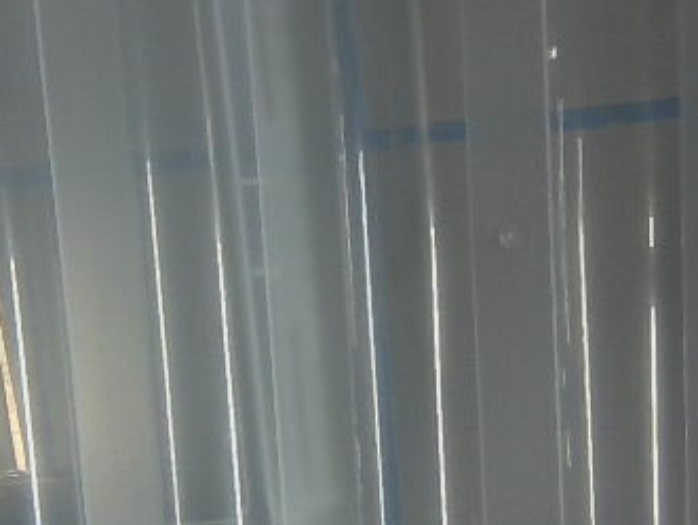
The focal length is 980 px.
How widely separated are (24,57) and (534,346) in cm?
27.8

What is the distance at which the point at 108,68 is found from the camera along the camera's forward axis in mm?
464

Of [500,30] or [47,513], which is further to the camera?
[47,513]

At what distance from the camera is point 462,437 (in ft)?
1.578

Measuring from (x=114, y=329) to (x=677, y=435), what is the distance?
281 millimetres

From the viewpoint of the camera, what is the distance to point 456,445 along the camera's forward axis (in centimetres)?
48.2

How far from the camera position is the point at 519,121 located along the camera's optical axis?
463mm

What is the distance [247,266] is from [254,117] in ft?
0.234

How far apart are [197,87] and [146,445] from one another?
0.177 m

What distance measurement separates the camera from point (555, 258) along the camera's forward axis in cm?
47.0

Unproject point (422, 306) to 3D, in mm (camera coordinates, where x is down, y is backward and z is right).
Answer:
(21, -474, 36)

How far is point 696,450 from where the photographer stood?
479mm

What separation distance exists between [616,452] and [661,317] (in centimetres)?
7.0

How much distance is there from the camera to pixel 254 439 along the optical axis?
0.484 metres

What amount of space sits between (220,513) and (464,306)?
160 mm

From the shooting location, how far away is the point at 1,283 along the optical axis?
0.478 meters

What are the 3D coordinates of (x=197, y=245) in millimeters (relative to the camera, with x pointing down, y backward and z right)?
(-8, -473, -73)

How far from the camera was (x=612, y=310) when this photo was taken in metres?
0.472

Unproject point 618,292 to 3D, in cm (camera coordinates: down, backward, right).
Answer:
(1.4, -47.1, 13.0)
